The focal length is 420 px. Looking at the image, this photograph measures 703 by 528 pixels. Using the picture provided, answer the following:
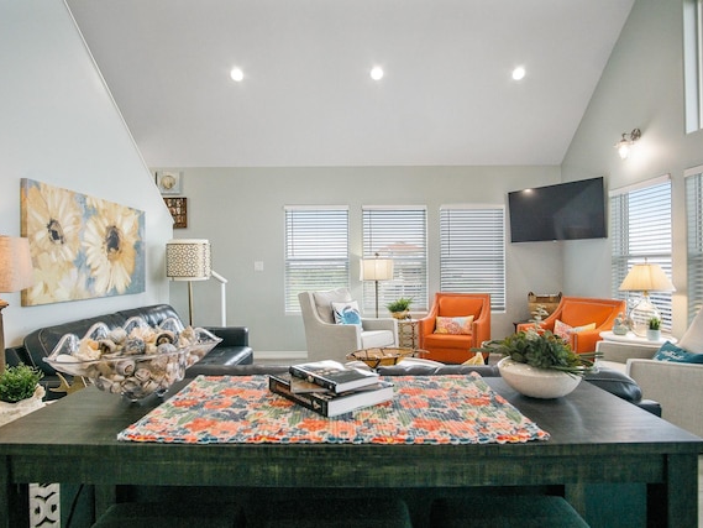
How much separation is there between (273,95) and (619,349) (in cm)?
412

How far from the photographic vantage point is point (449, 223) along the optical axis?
18.2ft

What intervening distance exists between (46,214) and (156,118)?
242 centimetres

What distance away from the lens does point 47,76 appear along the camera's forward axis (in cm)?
278

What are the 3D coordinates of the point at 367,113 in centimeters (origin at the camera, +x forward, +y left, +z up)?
(483, -18, 174)

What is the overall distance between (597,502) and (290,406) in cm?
111

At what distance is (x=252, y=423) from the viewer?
1031mm

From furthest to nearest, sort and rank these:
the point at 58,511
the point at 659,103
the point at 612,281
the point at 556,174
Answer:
the point at 556,174 > the point at 612,281 > the point at 659,103 > the point at 58,511

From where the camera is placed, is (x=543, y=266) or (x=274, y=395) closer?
(x=274, y=395)

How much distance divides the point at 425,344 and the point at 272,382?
12.3ft

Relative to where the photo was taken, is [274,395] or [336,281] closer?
[274,395]

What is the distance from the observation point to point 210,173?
211 inches

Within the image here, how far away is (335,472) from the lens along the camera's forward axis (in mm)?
920

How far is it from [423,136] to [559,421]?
177 inches

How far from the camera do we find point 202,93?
4.54 meters

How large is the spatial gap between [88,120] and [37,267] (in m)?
1.28

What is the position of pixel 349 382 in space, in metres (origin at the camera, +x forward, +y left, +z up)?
(1.09, 0.01, -0.31)

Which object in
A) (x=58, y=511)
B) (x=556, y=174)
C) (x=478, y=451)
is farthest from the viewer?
(x=556, y=174)

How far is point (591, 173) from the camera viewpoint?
4.86 meters

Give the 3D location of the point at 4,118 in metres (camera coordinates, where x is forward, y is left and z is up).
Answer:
(2.40, 2.01, 0.84)

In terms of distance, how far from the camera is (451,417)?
108 centimetres

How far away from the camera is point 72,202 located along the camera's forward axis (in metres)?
3.00

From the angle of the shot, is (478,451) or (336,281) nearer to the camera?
(478,451)
